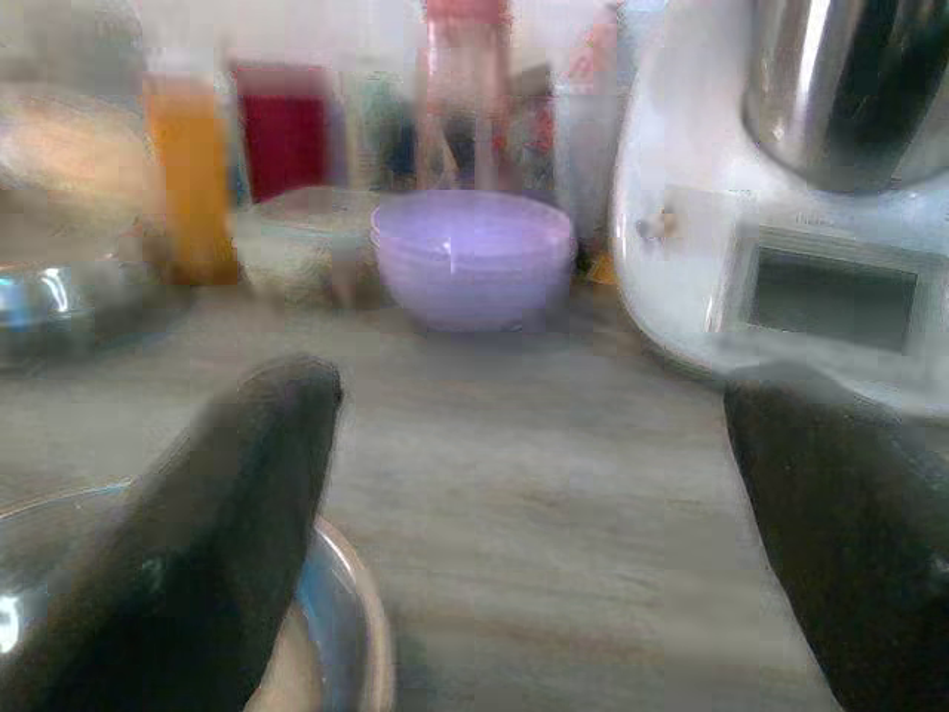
Do you know how wide the bowl at column 472, row 260 is?
A: 8.2 cm B: 12.3 cm
Answer: B
